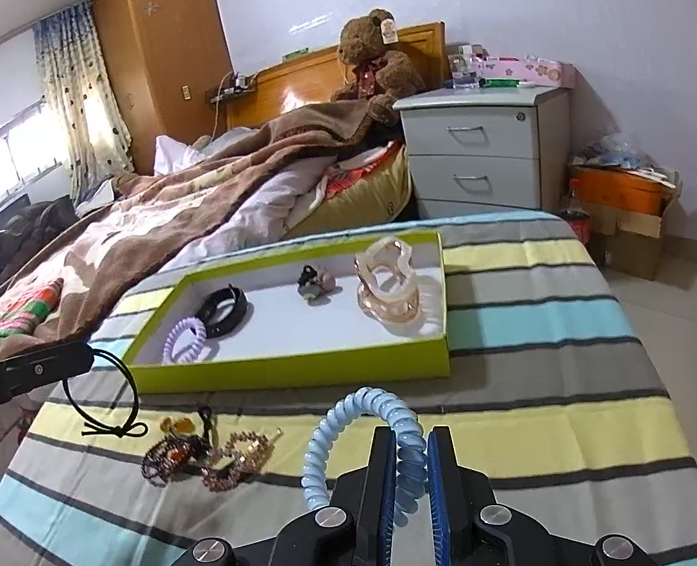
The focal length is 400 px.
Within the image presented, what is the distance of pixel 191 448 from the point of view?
9.21 inches

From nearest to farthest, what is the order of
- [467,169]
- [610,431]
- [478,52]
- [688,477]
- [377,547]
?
[377,547] → [688,477] → [610,431] → [467,169] → [478,52]

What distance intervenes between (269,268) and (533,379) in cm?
27.5

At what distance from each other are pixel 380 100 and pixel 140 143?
1.968 metres

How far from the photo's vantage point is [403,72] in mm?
1129

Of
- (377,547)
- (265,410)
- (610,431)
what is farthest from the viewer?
(265,410)

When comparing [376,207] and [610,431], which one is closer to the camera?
[610,431]

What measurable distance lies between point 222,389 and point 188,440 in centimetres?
5.3

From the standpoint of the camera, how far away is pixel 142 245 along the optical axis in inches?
32.76

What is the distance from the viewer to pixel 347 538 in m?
0.066

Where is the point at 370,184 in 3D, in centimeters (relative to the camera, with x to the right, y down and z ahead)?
(5.5, -27.7, 108.2)

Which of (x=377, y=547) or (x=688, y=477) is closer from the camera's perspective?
(x=377, y=547)

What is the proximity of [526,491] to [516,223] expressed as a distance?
1.023 feet

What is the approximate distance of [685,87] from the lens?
2.590 feet

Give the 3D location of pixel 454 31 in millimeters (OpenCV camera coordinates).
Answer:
(351, -969, 1238)

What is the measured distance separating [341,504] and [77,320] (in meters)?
0.775

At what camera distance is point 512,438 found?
190 millimetres

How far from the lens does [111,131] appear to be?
2.297 metres

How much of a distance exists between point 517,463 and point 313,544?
155 millimetres

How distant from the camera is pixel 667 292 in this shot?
0.924 meters

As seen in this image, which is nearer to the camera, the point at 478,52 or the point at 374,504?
the point at 374,504

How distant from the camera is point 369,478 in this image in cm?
8.4

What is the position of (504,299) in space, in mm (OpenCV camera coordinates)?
(123, 11, 295)
